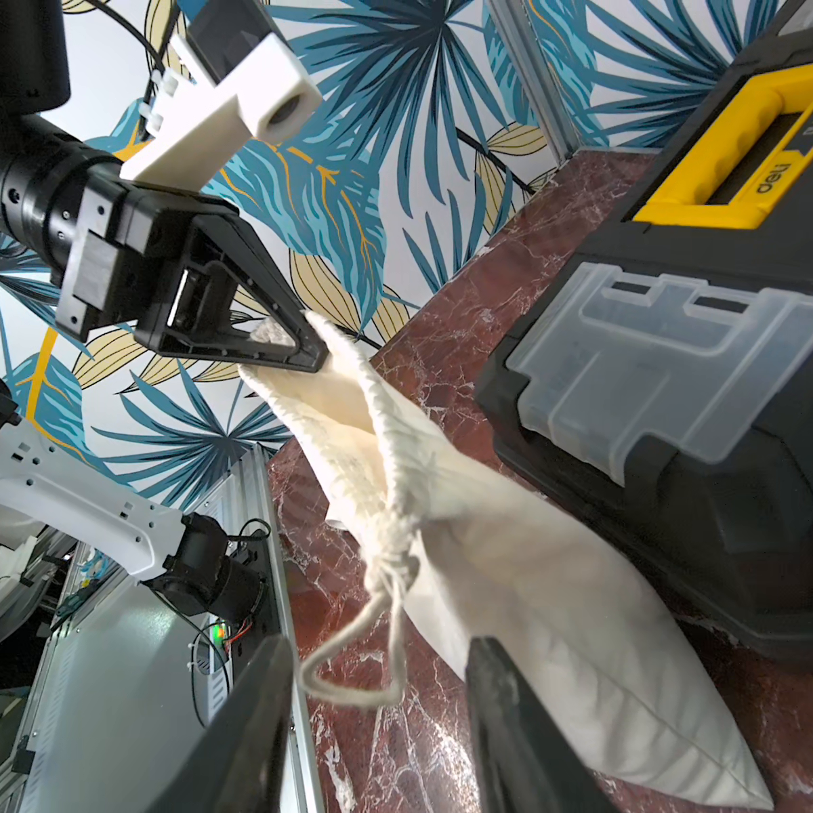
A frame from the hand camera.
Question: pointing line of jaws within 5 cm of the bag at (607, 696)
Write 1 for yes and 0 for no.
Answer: 0

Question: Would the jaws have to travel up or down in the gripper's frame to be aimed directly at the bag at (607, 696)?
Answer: down

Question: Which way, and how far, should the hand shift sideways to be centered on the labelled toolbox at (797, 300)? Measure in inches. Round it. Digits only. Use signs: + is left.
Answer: -7

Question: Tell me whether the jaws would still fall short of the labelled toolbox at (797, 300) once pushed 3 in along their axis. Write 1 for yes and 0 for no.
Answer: 1

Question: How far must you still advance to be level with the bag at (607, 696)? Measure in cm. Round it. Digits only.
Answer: 5

